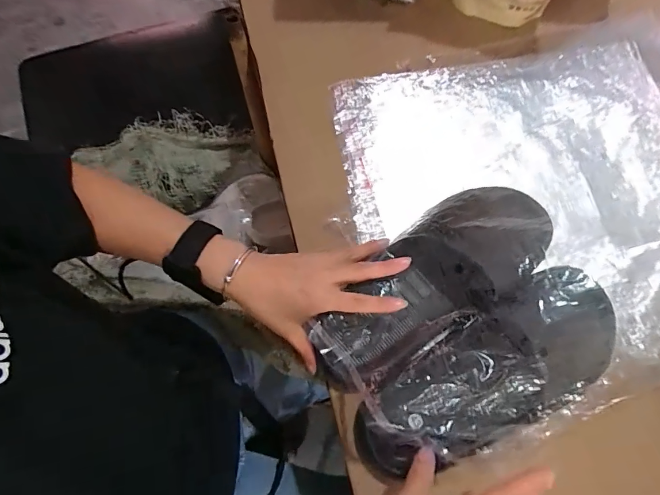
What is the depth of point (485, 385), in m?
0.295
